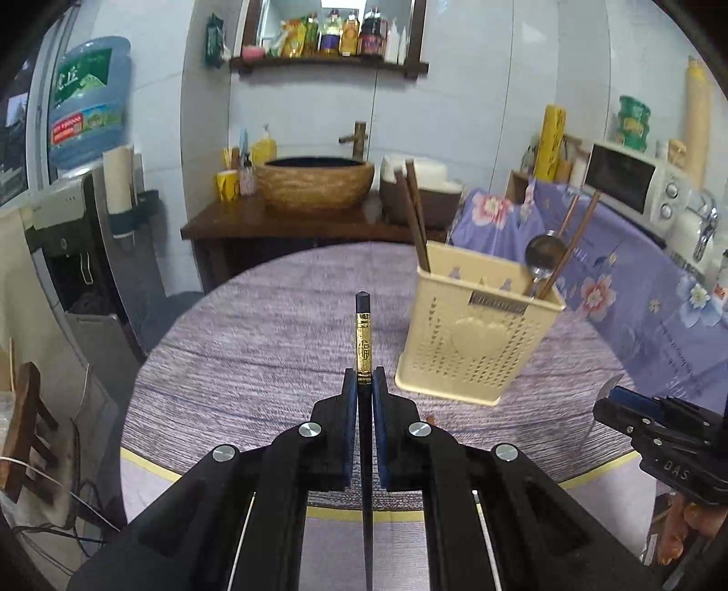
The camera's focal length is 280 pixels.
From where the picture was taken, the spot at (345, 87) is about 85.1 cm away.
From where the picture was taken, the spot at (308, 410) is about 27.9 cm away.
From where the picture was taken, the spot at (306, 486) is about 6.5 cm away.
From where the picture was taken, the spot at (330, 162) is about 93.9 cm away.
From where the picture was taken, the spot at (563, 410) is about 28.8 cm away.
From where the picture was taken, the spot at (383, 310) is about 43.1 cm away.
